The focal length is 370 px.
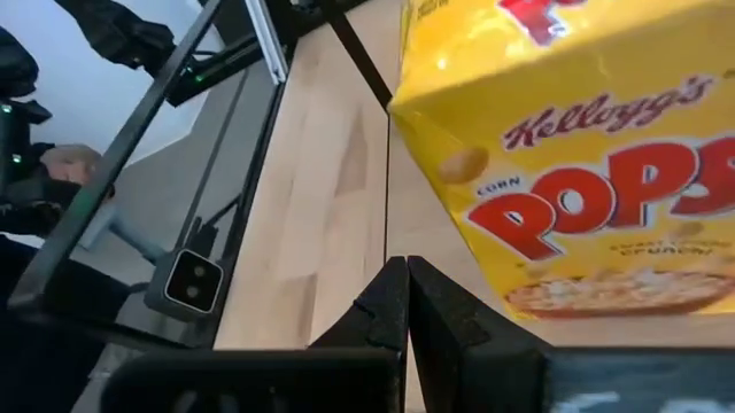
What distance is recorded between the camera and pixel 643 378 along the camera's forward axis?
3.4 cm

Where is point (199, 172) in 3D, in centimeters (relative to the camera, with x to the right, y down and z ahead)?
(-22.8, -4.7, 48.1)

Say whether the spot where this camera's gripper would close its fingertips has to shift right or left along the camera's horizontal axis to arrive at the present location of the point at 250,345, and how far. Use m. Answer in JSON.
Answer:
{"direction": "left", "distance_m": 0.103}

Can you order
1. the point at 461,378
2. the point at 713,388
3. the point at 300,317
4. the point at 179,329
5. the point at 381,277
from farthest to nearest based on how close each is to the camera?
the point at 179,329, the point at 300,317, the point at 381,277, the point at 461,378, the point at 713,388

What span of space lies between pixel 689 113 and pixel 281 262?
285 millimetres

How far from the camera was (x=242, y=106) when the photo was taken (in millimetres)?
538

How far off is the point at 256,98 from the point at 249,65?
124 mm

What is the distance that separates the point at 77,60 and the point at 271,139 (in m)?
1.730

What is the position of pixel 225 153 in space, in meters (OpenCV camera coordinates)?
(-0.192, -0.071, 0.476)

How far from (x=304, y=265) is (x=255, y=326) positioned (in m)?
0.059

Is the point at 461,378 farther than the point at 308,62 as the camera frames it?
No

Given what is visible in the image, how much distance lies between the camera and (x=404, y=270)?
93 mm

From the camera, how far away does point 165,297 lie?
283mm

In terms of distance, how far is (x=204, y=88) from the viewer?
0.653 metres

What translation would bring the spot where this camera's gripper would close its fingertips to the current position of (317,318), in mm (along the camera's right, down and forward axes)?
(-51, 59, 152)

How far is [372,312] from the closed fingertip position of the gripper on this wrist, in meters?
0.041

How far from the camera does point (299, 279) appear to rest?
0.957ft

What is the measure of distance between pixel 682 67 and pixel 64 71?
2134 millimetres

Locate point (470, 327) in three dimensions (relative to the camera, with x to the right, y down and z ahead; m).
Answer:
(0.016, 0.021, 0.064)

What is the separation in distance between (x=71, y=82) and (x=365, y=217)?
194.7 cm

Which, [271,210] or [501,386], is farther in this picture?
[271,210]

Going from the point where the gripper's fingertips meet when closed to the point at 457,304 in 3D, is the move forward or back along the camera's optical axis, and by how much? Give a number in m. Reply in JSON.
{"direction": "back", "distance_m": 0.035}

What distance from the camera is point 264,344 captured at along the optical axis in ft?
0.886

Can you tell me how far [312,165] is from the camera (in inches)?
14.44

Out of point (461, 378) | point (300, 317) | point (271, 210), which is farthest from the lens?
point (271, 210)

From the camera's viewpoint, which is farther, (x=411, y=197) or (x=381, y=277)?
(x=411, y=197)

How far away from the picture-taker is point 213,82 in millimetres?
645
